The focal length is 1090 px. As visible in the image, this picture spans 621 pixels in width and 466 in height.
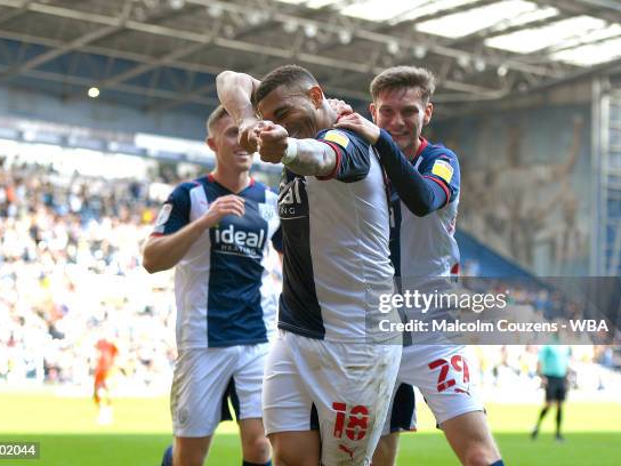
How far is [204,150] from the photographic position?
126 ft

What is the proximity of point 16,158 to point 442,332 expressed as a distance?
3058 cm

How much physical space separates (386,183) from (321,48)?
29772 mm

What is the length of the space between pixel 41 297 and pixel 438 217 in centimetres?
2510

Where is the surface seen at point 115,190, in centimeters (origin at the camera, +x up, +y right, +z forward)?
(141, -639, 3567)

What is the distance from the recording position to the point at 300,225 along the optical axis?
14.2ft

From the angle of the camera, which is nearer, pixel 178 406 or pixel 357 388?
pixel 357 388

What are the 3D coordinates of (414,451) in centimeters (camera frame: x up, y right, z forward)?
(-278, 133, 1384)

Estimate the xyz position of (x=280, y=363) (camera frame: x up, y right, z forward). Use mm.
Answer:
(-534, -124, 4445)

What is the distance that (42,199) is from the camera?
108ft

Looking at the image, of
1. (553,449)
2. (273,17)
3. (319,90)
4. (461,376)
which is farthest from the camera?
(273,17)

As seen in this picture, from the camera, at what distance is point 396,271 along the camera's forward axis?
5.26 m

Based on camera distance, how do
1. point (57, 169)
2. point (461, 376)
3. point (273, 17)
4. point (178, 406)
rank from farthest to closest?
point (57, 169) > point (273, 17) > point (178, 406) > point (461, 376)

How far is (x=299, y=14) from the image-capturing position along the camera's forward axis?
30186 mm

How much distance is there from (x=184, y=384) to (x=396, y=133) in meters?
2.26

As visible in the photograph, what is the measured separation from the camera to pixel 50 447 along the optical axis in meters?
13.1

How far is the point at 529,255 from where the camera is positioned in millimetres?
39497

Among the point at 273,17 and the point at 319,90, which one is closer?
the point at 319,90

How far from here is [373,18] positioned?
104 feet

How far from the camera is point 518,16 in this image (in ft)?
101

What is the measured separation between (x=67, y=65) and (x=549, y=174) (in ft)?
56.2

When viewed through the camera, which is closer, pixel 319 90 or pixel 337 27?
pixel 319 90

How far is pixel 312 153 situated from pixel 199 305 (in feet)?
10.2
